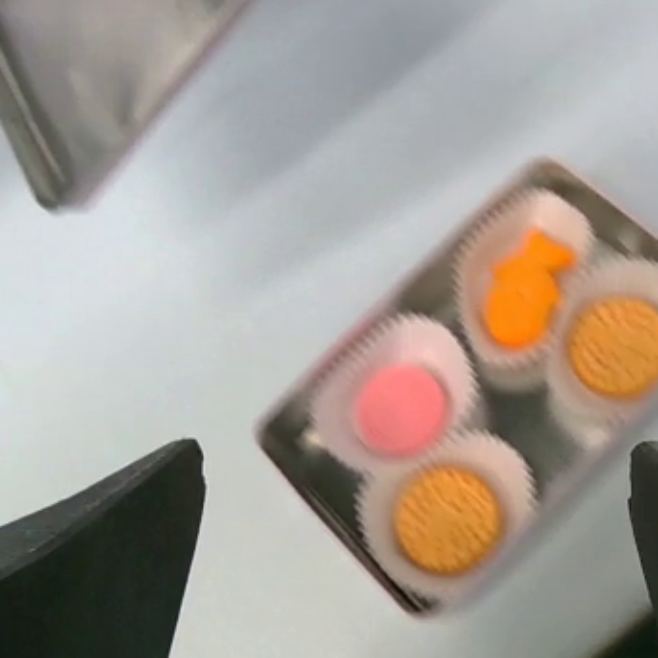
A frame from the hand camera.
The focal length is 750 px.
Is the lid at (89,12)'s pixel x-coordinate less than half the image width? yes
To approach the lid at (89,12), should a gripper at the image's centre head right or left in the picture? left
